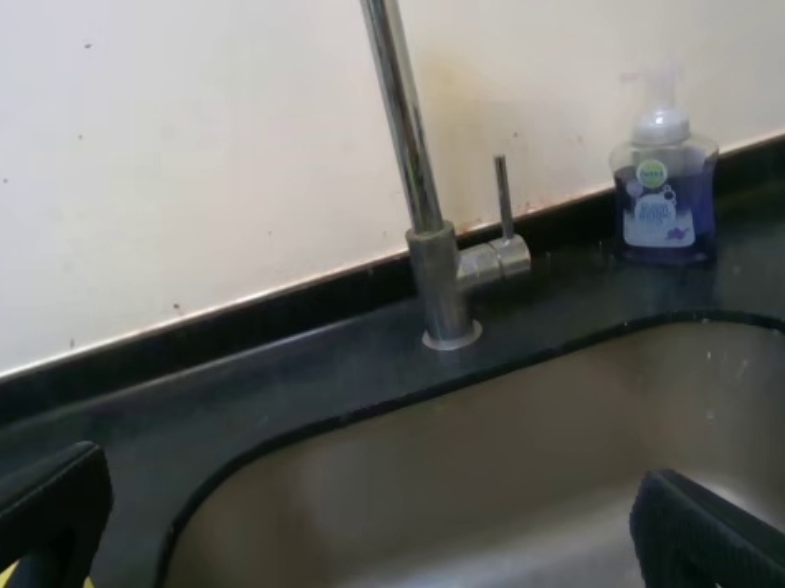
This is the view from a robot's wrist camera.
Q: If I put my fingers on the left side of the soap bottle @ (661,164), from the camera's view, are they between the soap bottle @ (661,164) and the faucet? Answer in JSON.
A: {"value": "yes"}
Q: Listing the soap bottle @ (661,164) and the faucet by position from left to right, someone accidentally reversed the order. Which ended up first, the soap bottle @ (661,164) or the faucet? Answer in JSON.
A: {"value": "the soap bottle"}
